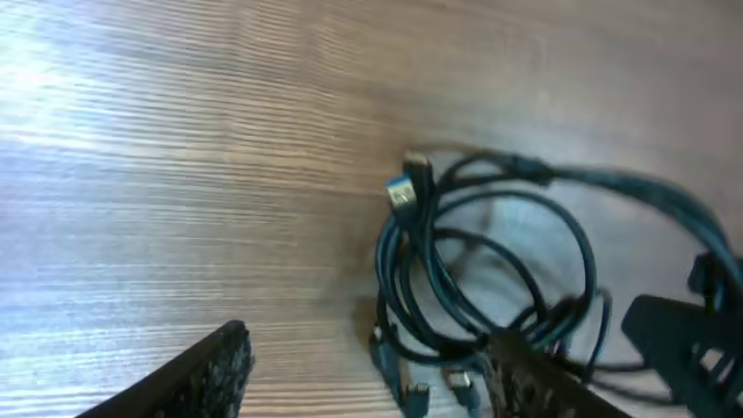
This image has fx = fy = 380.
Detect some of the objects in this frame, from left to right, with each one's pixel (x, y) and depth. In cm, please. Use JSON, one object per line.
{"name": "black plastic part", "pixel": [384, 358], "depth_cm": 23.3}
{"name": "black USB cable", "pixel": [411, 232], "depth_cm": 19.9}
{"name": "black plastic part", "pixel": [419, 166], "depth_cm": 21.2}
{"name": "black plastic part", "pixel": [468, 397], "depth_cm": 25.7}
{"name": "black plastic part", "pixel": [534, 170], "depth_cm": 23.7}
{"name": "black plastic part", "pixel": [706, 279], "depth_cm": 15.3}

